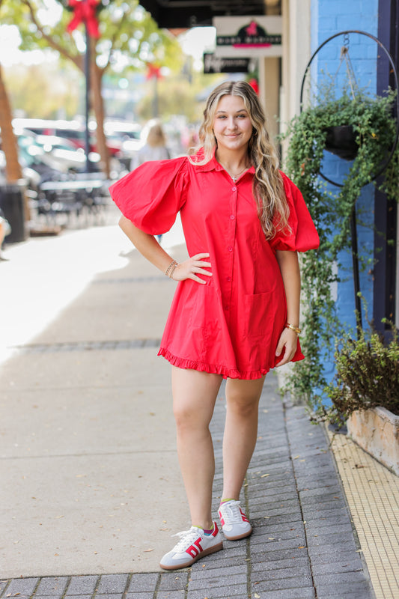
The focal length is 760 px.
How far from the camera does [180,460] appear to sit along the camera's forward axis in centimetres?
316

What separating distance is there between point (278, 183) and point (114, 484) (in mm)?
1872

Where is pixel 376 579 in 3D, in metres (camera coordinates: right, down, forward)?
(0.66, 1.05, 2.84)

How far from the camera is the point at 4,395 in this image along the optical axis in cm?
550

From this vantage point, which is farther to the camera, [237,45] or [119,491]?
[237,45]

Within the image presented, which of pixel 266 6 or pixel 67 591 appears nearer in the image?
pixel 67 591

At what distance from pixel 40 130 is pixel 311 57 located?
3249 centimetres

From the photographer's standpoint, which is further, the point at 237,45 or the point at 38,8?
the point at 38,8

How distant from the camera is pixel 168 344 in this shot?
3.14 metres

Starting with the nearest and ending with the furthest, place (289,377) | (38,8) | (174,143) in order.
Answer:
(289,377) < (38,8) < (174,143)

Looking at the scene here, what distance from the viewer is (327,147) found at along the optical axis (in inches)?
161

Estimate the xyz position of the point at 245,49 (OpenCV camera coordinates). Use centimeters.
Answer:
(50, -271, 823)

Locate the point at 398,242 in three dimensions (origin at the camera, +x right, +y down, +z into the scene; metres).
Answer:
(1.19, -0.34, 4.52)

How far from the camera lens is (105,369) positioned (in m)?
6.02

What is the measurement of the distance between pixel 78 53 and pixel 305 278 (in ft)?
74.8

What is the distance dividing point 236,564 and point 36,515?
1099mm

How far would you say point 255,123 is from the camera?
3.05 m

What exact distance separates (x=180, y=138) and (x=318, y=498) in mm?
48117

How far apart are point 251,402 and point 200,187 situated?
3.17 feet

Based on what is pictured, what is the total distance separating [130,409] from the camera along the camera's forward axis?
5.12 metres

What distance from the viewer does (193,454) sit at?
10.2 ft

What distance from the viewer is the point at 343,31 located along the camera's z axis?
4293mm

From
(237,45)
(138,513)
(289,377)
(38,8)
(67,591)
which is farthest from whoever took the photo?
(38,8)
